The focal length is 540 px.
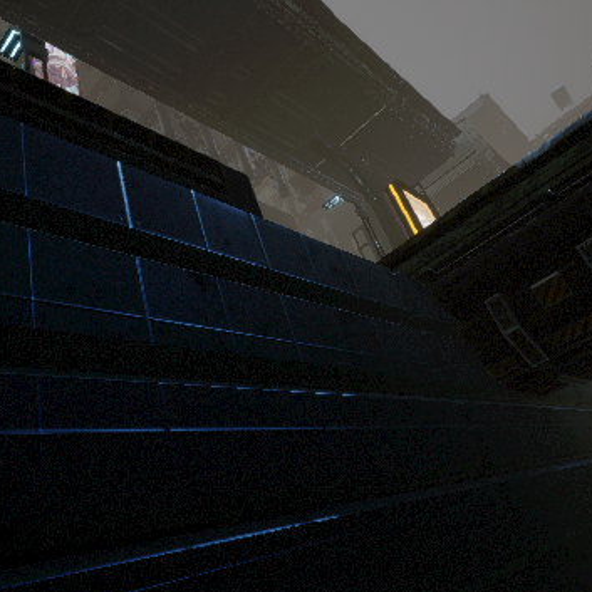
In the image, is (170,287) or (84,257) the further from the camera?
(170,287)

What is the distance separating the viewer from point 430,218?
721 inches

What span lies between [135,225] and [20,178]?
32.7 inches

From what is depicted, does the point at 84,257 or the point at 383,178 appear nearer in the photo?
the point at 84,257

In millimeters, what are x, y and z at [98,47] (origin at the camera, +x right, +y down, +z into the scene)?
(-5755, -7228, 14899)

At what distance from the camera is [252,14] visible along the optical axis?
611 inches

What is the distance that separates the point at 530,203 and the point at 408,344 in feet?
9.63

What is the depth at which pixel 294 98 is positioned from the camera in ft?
62.0

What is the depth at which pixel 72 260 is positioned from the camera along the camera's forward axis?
3266mm

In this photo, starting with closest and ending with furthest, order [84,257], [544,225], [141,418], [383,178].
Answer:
[141,418] → [84,257] → [544,225] → [383,178]

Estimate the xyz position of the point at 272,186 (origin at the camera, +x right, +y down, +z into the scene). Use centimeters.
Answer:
(-190, -877, 4209)

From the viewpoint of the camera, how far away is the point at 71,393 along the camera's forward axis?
9.20 ft

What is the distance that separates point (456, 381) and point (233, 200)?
138 inches

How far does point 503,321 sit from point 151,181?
5085mm

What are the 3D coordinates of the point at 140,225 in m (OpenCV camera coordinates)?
(-1.16, -0.53, 3.91)

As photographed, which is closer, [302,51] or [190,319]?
[190,319]

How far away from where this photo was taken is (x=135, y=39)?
15.0 m

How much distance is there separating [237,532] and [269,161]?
29.1m

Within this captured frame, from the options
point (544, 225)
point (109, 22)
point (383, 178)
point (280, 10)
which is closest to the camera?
point (544, 225)

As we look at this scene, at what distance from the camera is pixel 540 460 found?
7621 mm

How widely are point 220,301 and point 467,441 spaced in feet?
11.3

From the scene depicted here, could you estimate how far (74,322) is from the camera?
3.04 metres

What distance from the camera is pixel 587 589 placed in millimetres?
6779
